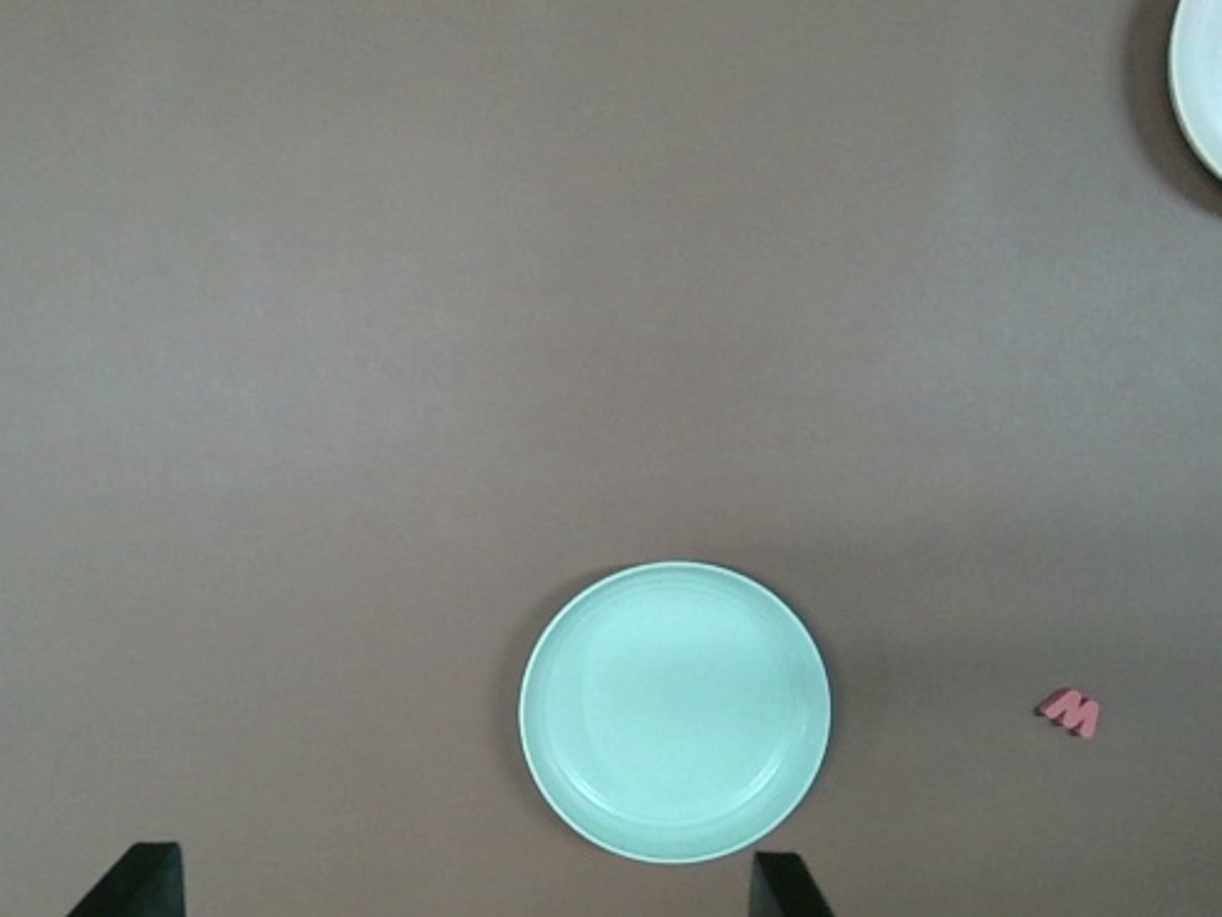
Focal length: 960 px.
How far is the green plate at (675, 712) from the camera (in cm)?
61.4
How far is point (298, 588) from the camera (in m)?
0.640
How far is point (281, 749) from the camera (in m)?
0.651
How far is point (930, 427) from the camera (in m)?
0.622
